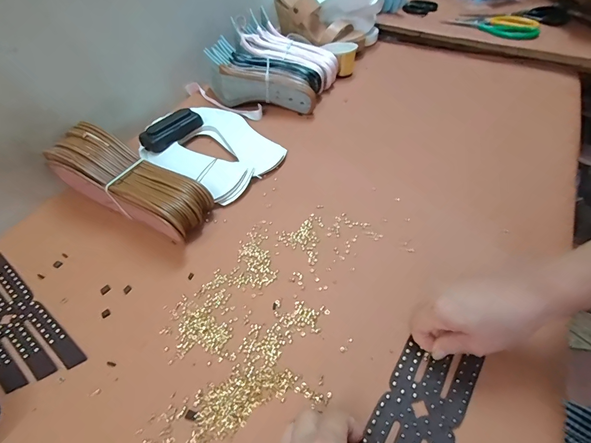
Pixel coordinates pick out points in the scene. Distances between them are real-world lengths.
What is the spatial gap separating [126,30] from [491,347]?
709mm

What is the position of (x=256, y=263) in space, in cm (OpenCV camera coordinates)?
(-4.9, 5.3, 42.0)

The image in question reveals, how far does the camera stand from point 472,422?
294 millimetres

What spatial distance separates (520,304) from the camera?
10.77 inches

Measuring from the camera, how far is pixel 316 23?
76.6cm

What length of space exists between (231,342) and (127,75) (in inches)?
20.48

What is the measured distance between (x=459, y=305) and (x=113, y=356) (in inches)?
13.83

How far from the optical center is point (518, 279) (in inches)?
11.89

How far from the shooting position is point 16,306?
387mm

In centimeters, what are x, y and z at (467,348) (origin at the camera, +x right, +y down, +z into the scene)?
(15.4, 11.3, 29.8)

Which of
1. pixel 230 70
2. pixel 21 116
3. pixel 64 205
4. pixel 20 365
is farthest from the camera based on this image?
pixel 230 70

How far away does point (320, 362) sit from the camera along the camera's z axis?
0.34 meters

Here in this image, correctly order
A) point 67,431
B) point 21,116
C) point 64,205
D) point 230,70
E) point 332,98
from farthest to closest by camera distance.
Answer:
1. point 332,98
2. point 230,70
3. point 64,205
4. point 21,116
5. point 67,431

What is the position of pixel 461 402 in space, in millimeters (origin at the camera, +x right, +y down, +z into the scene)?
(154, 167, 307)

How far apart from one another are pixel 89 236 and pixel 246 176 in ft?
0.76

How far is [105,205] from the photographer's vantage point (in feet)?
1.58

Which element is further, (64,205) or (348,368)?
(64,205)

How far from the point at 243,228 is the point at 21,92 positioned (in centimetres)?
33.6

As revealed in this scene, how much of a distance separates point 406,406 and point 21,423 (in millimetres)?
363

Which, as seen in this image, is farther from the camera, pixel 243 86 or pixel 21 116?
pixel 243 86

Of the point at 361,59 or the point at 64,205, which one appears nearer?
the point at 64,205

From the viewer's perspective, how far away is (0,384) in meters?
0.34

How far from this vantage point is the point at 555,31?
67.7cm
